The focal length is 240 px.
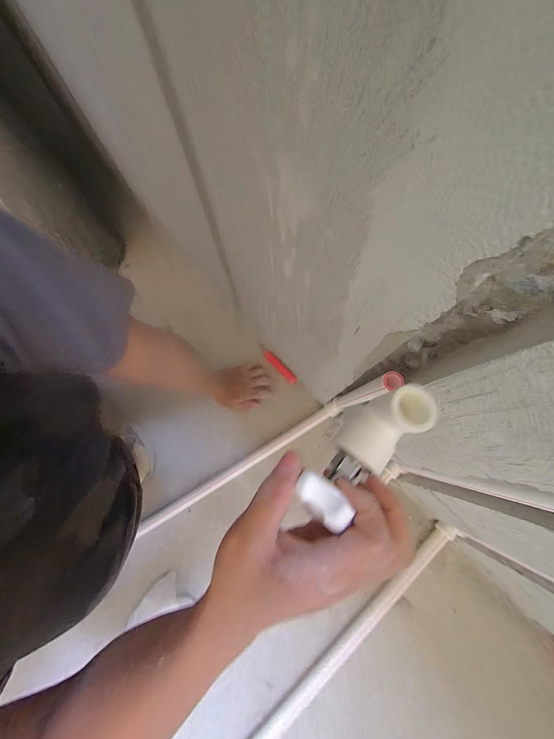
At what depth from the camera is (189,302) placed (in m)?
0.895

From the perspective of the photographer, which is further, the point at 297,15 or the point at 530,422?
the point at 530,422

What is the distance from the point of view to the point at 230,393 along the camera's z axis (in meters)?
0.583

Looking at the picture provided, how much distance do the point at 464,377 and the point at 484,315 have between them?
0.048m

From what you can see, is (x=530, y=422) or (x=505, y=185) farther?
(x=530, y=422)

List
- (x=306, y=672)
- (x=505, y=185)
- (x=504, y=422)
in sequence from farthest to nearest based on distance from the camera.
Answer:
(x=306, y=672) → (x=504, y=422) → (x=505, y=185)

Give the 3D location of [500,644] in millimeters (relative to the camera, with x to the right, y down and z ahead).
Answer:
(425, 522, 453)

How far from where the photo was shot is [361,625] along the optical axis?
45.1 centimetres

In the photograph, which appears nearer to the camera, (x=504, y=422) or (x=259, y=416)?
(x=504, y=422)

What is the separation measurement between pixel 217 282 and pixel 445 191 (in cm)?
83.7

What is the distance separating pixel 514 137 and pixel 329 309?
185mm

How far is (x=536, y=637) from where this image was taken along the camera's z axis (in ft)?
1.544

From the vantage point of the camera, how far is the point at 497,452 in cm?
21.7

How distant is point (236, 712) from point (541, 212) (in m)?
0.828

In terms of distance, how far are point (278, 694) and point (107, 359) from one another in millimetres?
671

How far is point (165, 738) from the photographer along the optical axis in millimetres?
188

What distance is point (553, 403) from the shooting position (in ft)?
0.475

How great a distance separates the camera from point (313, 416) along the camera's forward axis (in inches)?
22.79

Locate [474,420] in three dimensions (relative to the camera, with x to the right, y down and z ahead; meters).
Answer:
(0.175, 0.045, 0.212)

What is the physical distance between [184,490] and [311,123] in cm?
62.7

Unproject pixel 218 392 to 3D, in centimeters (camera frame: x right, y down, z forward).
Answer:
(-14.4, 5.6, 58.3)

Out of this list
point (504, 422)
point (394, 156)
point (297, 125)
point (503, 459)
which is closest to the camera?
point (394, 156)

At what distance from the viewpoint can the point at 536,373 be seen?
14.1 centimetres
